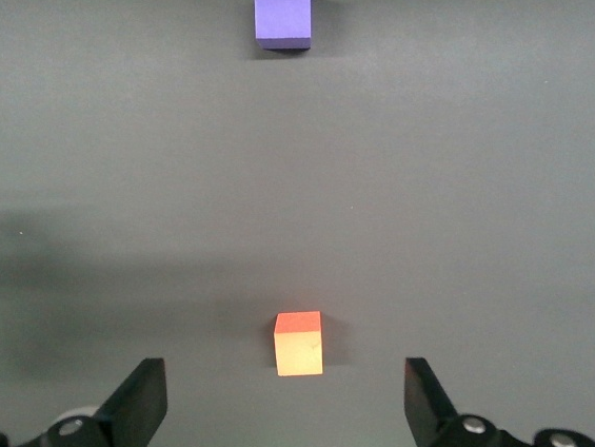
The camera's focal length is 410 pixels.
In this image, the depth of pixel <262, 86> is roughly 52.1 cm.
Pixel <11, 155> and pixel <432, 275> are 59.9 cm apart.
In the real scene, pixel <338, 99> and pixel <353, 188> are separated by 11.5 cm, point to point.
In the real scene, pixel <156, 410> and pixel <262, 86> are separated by 44.6 cm, point to point.
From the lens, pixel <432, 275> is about 56.6 cm away.
